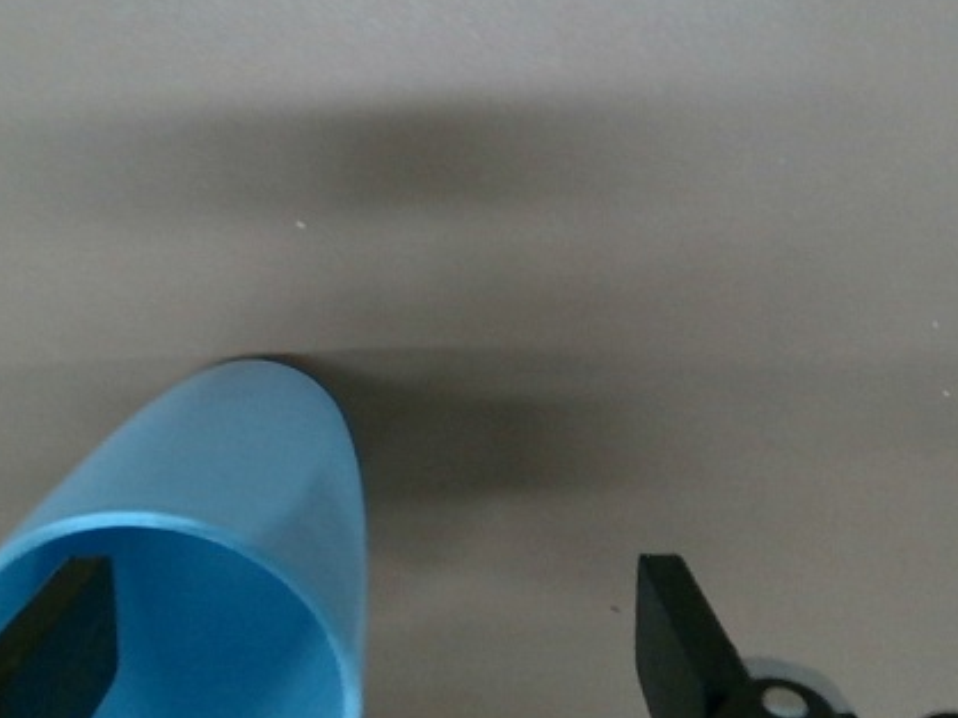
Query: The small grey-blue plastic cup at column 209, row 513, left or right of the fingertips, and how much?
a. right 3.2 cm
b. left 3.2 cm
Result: b. left 3.2 cm
